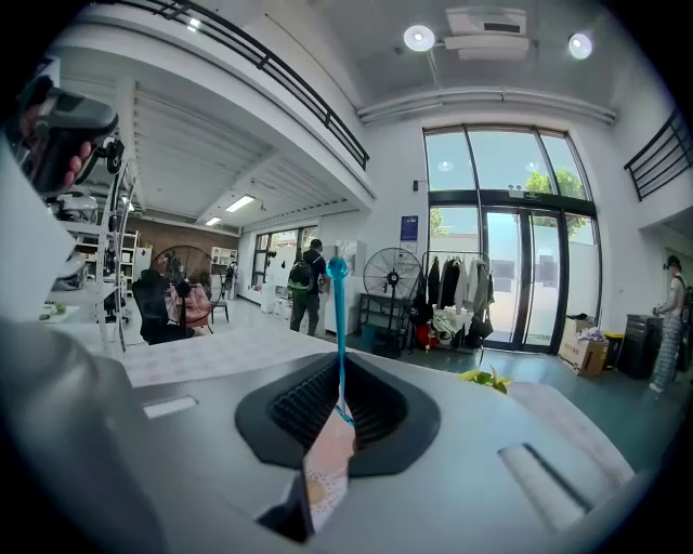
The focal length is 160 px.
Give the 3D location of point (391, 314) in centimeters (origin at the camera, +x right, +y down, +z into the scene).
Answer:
(60.0, 55.1, 211.0)

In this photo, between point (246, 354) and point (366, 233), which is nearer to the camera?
point (246, 354)

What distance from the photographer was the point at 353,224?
10.702 ft

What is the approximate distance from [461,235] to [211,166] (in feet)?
14.600

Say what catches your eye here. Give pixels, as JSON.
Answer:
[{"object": "star stick", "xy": [340, 325]}]

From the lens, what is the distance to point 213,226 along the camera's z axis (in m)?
4.491

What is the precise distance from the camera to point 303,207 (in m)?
3.815

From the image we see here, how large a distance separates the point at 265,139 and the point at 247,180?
44.48 inches

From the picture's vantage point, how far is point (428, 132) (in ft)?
8.761

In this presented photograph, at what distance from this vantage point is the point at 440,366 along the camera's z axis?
1.764m

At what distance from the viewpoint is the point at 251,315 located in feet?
12.728

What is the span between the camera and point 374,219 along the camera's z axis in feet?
9.904

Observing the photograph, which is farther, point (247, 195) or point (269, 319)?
point (269, 319)

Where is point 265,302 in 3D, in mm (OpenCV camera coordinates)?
(-2330, 827, 4321)

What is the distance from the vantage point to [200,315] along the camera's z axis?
214.5 cm

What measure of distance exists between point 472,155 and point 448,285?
2.650 m

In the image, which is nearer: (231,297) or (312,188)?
(312,188)

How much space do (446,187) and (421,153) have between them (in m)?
0.843
